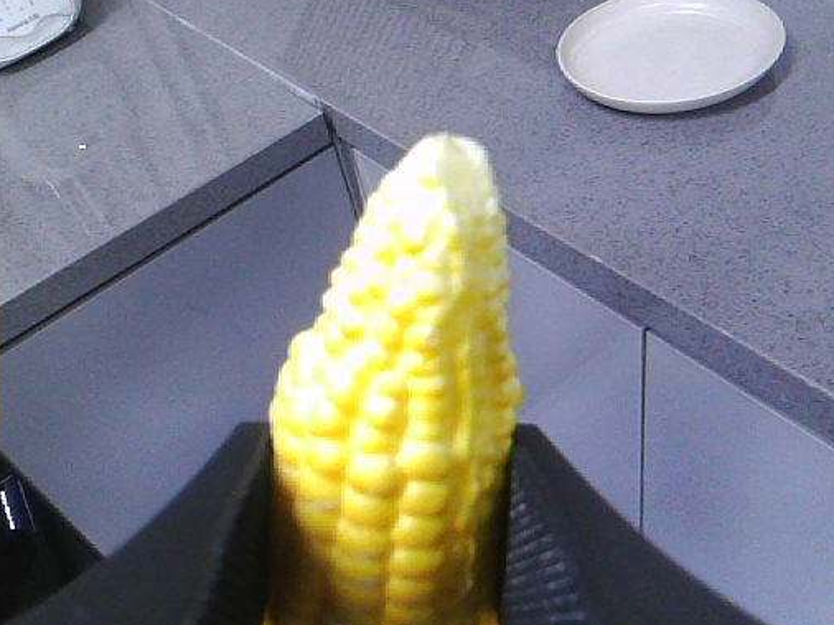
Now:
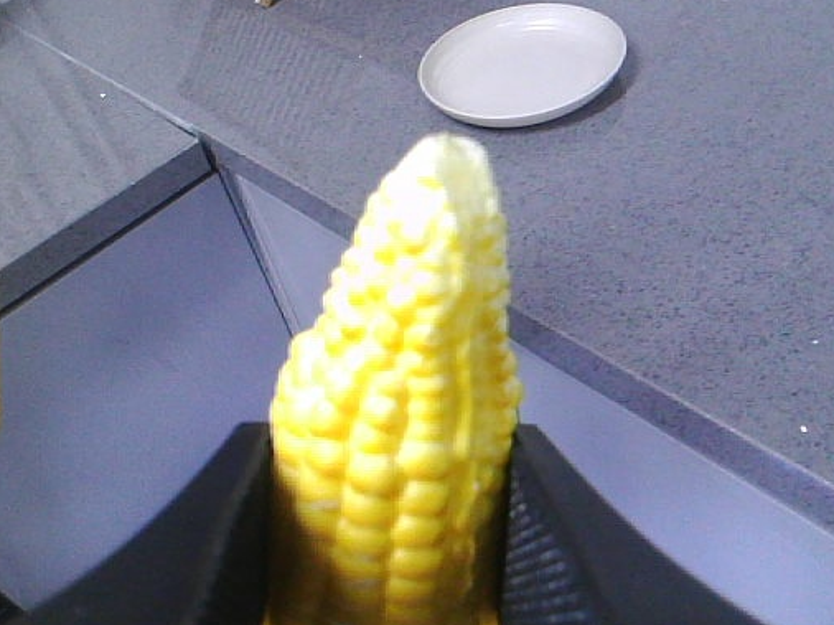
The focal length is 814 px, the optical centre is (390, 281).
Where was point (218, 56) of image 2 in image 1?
[339, 28]
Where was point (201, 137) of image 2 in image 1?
[324, 110]
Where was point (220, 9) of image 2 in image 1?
out of view
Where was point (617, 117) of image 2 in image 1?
[773, 109]
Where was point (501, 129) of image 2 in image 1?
[646, 114]
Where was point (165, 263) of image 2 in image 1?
[280, 233]
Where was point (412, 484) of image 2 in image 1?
moved
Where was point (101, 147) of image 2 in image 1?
[223, 114]
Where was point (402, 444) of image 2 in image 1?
moved
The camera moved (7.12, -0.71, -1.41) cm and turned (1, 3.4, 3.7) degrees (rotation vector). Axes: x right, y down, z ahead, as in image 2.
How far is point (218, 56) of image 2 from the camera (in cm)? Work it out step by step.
Match in image 1: (339, 28)
Lens distortion: small
Corrected for the turn = (339, 28) rotated by (-1, -3.4, -3.7) degrees = (275, 47)
Shift in x = 275 - 218 = 57 px
Pixels from centre = 275 - 390 = -115 px
Depth = (focal length * move right - pixels from centre * move ahead) / shift = (814 * 7.12 - (-115) * (-1.41)) / 57 = (5795.68 - 162.15) / 57 = 5633.53 / 57 = 98.8 cm
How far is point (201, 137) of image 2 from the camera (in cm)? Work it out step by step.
Match in image 1: (324, 110)
Lens distortion: small
Corrected for the turn = (324, 110) rotated by (-1, -3.4, -3.7) degrees = (265, 130)
Shift in x = 265 - 201 = 64 px
Pixels from centre = 265 - 390 = -125 px
Depth = (focal length * move right - pixels from centre * move ahead) / shift = (814 * 7.12 - (-125) * (-1.41)) / 64 = (5795.68 - 176.25) / 64 = 5619.43 / 64 = 87.8 cm
